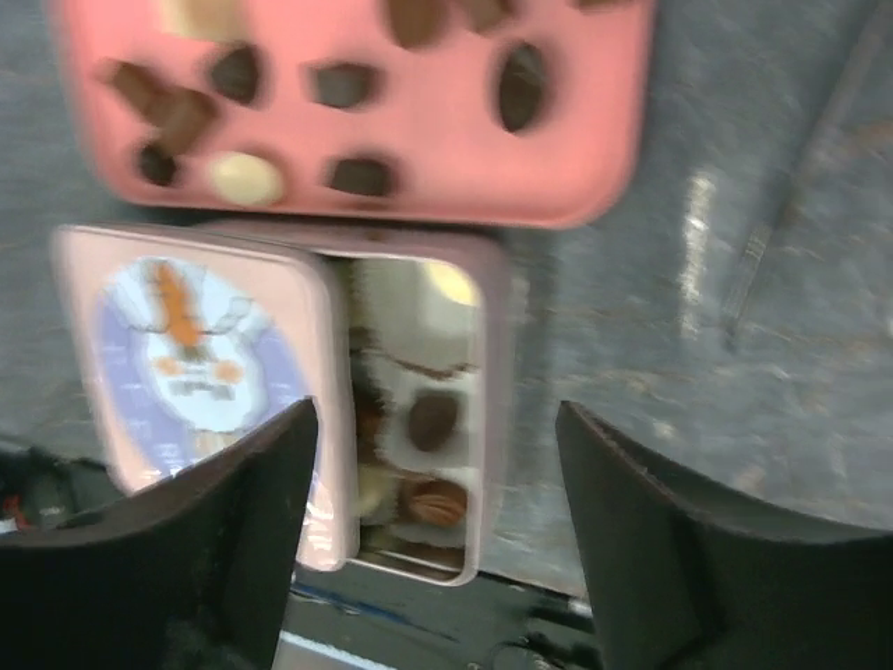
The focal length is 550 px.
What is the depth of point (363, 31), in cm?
25.2
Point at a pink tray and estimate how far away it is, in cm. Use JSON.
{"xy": [556, 175], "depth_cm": 24.8}
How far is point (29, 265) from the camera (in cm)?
39.3
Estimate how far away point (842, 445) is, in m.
0.25
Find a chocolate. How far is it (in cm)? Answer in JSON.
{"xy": [433, 419], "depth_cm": 30.3}
